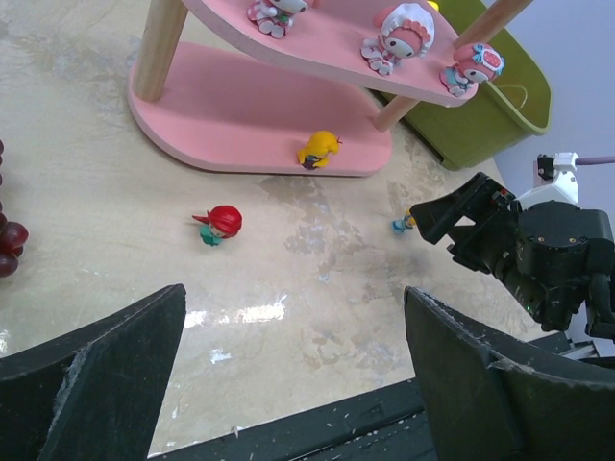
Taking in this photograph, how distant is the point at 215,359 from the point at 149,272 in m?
0.105

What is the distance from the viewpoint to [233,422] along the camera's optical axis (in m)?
0.345

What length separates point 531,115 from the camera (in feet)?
2.375

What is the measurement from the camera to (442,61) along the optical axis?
0.439m

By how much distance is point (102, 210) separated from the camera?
35.8cm

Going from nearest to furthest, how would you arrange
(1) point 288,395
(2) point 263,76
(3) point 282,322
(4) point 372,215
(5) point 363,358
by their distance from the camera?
1. (1) point 288,395
2. (3) point 282,322
3. (5) point 363,358
4. (2) point 263,76
5. (4) point 372,215

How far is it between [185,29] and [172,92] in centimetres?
15.5

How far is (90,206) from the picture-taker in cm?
35.3

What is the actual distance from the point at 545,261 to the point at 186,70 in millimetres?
432

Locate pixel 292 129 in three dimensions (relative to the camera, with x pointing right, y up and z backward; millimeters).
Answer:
(-28, 140, -500)

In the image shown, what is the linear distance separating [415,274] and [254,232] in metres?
0.260

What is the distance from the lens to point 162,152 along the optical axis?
1.369ft

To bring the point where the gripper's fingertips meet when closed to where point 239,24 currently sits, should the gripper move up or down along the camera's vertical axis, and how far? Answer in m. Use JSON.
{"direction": "up", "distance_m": 0.179}

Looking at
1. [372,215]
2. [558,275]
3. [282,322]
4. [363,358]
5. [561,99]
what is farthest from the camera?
[561,99]

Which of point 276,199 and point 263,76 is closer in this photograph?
point 276,199

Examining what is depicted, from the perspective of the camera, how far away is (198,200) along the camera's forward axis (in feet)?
1.370

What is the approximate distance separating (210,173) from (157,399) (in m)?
0.352

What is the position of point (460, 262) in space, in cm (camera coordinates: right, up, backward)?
(17.8, -3.5, -45.1)

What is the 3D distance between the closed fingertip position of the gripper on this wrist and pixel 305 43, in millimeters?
241

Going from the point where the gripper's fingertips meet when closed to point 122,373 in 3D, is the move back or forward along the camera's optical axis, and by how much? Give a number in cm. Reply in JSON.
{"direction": "back", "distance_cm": 5.3}

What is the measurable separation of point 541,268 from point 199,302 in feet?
1.051

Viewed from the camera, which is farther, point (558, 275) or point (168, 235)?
point (168, 235)

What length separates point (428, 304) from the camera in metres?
0.120

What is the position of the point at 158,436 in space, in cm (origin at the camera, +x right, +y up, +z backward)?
(-13.0, -16.9, -30.9)

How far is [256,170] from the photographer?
1.489ft

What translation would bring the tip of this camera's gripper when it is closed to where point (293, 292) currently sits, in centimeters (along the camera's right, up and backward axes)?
(-1.5, -4.4, -28.7)
